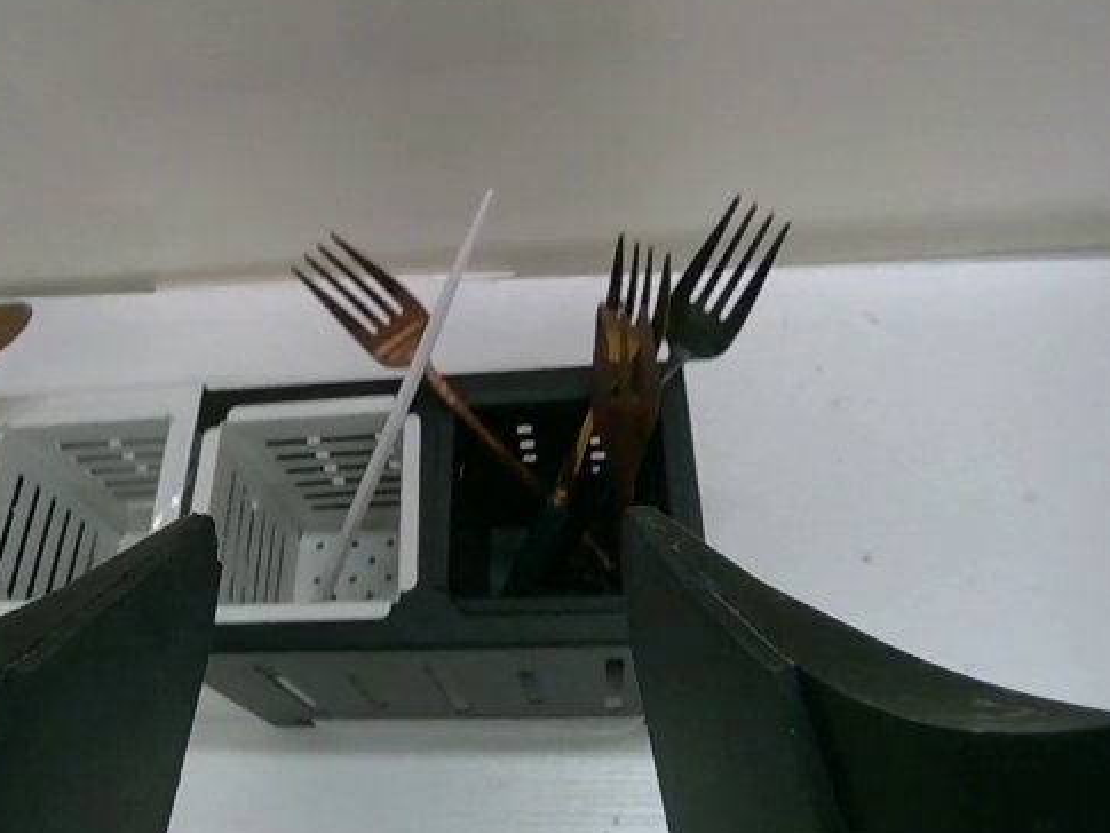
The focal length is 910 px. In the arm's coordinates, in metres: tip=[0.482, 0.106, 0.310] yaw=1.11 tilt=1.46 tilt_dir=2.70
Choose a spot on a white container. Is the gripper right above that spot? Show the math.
White container: at (280, 465)
Where the gripper would land: (545, 824)
Offset right in the picture ≈ -0.096 m
Offset up in the picture ≈ 0.125 m
Picture right, in the arm's axes = (cos(yaw), sin(yaw)) = (cos(1.11), sin(1.11)) = (0.445, 0.896)
Picture up, in the arm's axes = (-sin(yaw), cos(yaw)) = (-0.896, 0.445)
Move = offset right * picture right + offset up * picture up = -0.096 * (0.445, 0.896) + 0.125 * (-0.896, 0.445) = (-0.155, -0.030) m
Goal = tip + move = (0.482, 0.106) + (-0.155, -0.030) = (0.327, 0.076) m
Distance to move = sqrt((-0.155)^2 + (-0.030)^2) = 0.158 m
Lined up (within 0.02 m)? 0.158 >= 0.02, so no
